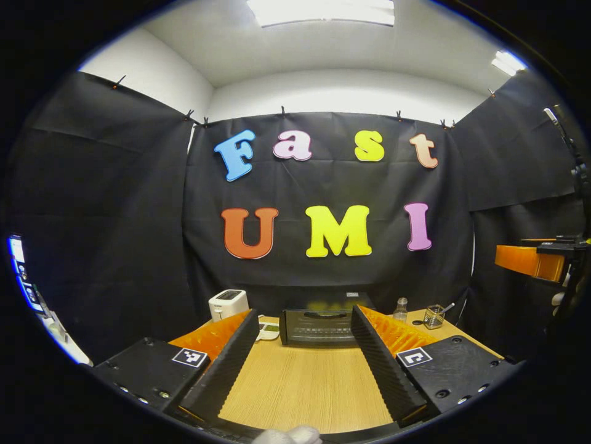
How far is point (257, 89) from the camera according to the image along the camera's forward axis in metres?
1.346

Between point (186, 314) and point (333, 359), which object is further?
point (186, 314)

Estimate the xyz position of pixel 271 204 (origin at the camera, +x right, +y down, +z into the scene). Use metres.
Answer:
(-0.122, -0.102, 0.997)

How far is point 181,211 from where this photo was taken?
94.8 centimetres

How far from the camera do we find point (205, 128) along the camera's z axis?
1.067 metres

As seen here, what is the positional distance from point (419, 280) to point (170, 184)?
4.769 ft

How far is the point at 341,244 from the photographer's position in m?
0.932

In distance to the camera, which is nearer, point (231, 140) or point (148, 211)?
point (148, 211)

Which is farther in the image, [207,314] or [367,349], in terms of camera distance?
[207,314]

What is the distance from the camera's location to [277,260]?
0.942 metres

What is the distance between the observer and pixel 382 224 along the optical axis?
0.923 metres

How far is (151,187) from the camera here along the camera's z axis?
0.770 meters

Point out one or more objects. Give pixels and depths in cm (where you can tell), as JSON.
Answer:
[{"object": "oven", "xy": [319, 325], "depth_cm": 55.5}, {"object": "table", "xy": [303, 389]}, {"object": "toaster", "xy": [228, 304], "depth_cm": 67.8}]

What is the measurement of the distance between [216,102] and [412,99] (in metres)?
1.655

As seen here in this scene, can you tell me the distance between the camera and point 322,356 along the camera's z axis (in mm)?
504

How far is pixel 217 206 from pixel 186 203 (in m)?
0.190

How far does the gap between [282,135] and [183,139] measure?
0.616 m

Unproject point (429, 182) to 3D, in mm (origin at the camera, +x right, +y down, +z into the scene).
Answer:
(734, -257, 885)
